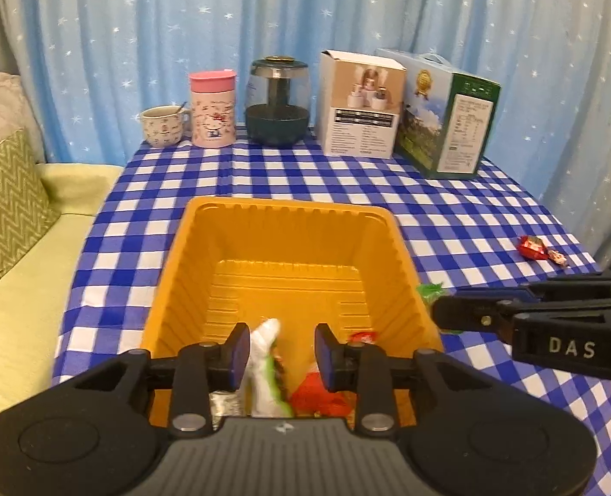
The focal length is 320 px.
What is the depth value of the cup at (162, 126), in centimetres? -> 52.3 centimetres.
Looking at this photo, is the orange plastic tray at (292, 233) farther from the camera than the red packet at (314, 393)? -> Yes.
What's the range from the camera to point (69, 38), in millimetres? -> 645 millimetres.
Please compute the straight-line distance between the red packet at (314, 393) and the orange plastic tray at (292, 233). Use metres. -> 0.170 metres.
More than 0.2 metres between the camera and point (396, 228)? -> Yes.
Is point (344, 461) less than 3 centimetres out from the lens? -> No.
